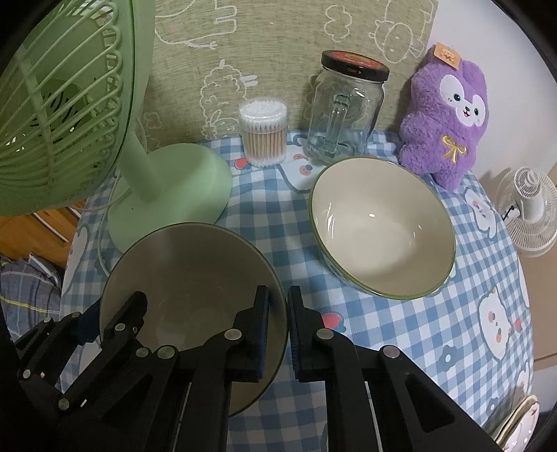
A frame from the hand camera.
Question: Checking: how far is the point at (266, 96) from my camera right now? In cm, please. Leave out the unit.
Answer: 24

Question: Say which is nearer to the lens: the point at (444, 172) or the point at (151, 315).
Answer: point at (151, 315)

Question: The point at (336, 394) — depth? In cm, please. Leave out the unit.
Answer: 5

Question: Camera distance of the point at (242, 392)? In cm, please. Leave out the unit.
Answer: 9

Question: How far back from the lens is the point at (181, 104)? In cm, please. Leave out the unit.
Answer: 23

